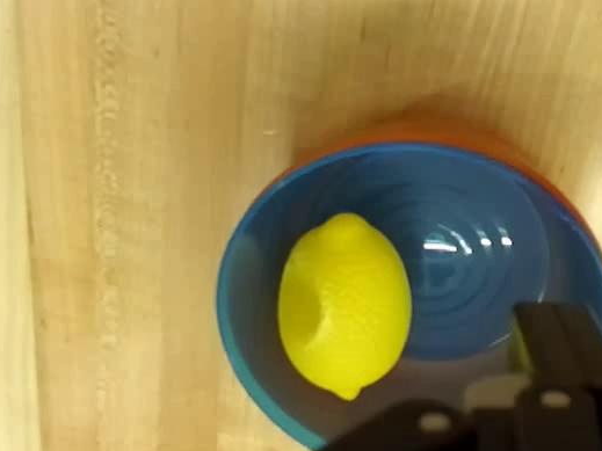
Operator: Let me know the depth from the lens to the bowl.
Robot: roughly 289 millimeters
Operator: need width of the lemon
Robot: roughly 47 millimeters
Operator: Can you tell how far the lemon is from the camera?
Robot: roughly 259 millimeters
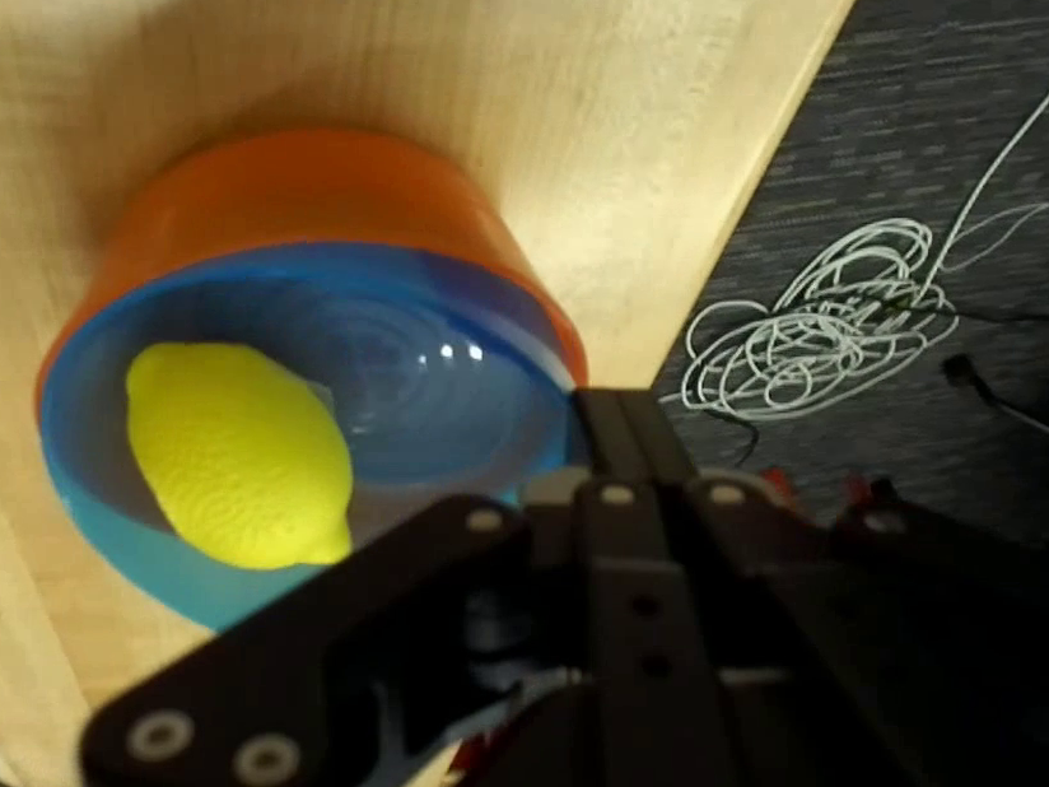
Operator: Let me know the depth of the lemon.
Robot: roughly 183 millimeters
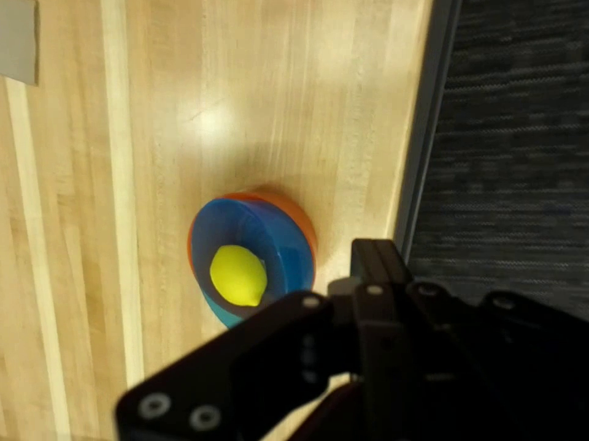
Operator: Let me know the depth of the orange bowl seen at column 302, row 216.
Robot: roughly 386 millimeters
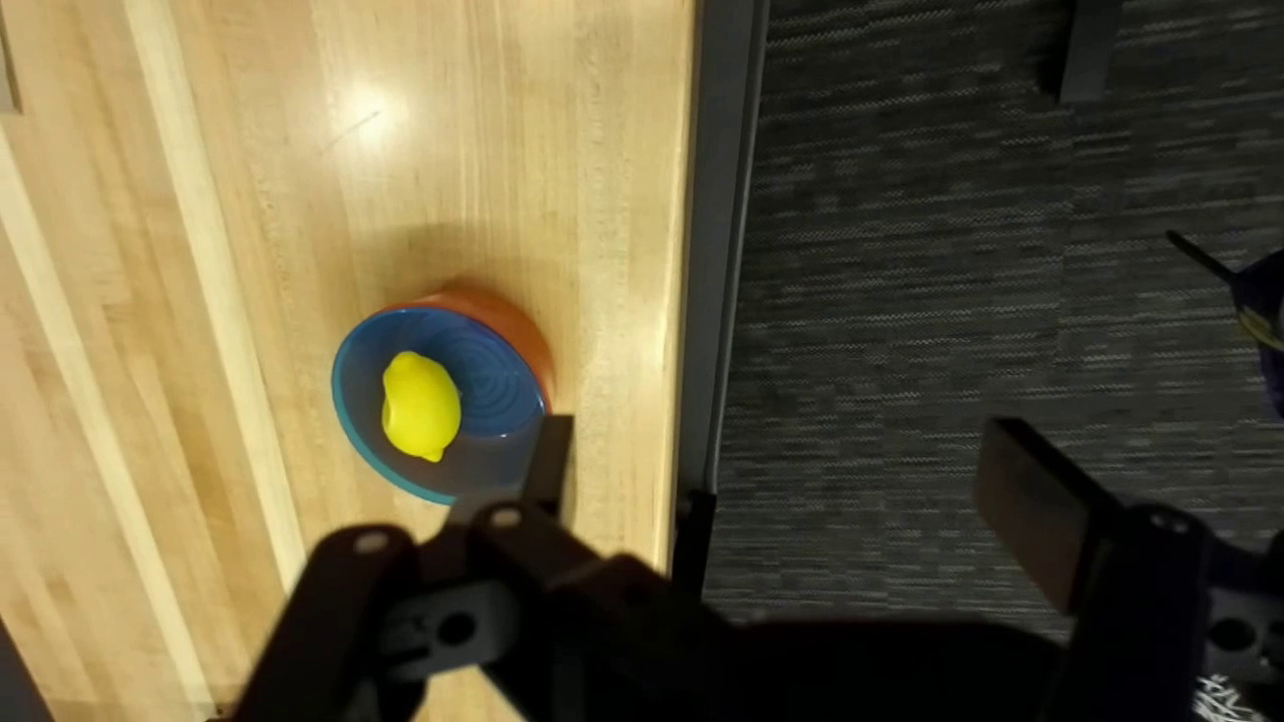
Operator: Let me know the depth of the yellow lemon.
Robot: roughly 376 millimeters
